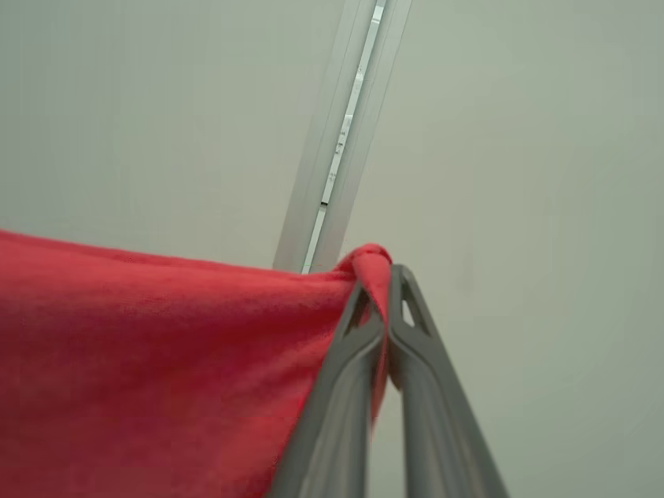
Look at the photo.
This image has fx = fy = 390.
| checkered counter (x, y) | not in this picture |
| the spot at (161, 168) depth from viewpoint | 55.1cm |
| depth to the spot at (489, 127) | 50.8cm |
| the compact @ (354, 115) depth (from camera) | not in this picture |
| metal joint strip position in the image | (341, 138) |
